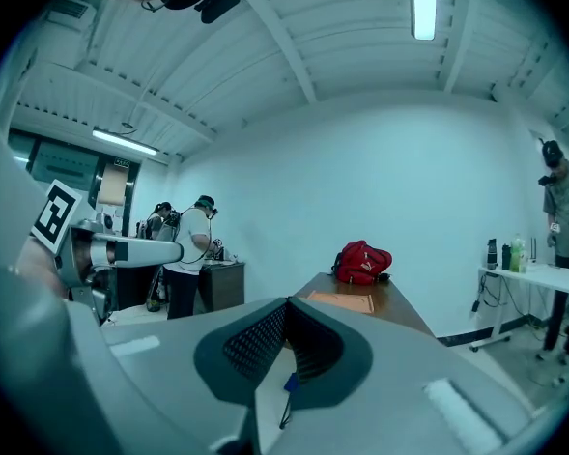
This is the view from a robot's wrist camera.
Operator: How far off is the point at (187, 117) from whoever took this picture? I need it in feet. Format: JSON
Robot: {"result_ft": 5.8}
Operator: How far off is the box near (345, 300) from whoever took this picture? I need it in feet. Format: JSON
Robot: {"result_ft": 1.6}
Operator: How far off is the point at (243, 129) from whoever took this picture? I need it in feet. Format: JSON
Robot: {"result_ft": 6.5}
